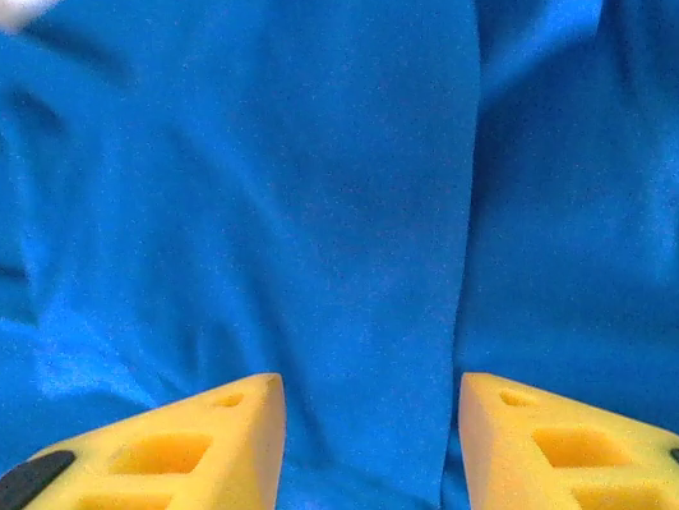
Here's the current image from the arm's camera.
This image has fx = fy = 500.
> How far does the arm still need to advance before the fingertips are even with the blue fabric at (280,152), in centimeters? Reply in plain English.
Counting only the direction the gripper points, the blue fabric at (280,152) is ahead of the jaw tips by 10.2 centimeters.
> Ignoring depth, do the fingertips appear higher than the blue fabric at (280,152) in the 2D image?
No.
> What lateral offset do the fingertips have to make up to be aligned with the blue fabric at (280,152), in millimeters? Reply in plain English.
I need to move sideways to line up with the blue fabric at (280,152), and the move is 32 millimeters to the left.
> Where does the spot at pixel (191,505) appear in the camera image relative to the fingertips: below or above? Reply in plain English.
In the camera image, the spot at pixel (191,505) is below the fingertips.
